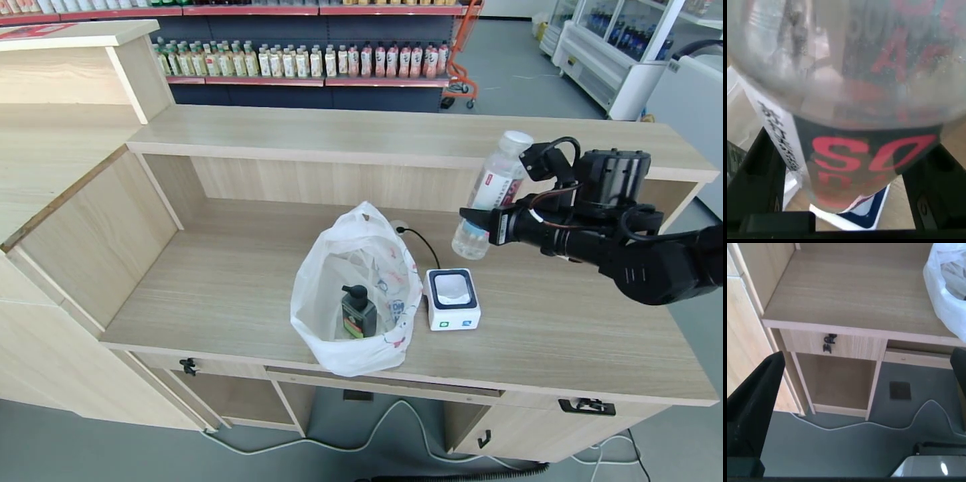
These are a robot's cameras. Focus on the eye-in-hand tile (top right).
The estimated distance from the scanner at (866,212) to the spot at (962,142) is 21 centimeters.
The estimated distance from the spot at (736,123) to the spot at (732,119) is 1 centimeter.
The estimated distance from the spot at (735,118) to the spot at (907,218) is 35 centimeters.
The estimated distance from the spot at (742,121) to the spot at (727,149) is 12 centimeters.
In this image, the depth of the scanner at (866,212) is roughly 28 centimeters.
The distance from the camera to the spot at (735,118) is 40 centimeters.
The camera sees the spot at (962,142) at a depth of 38 centimeters.
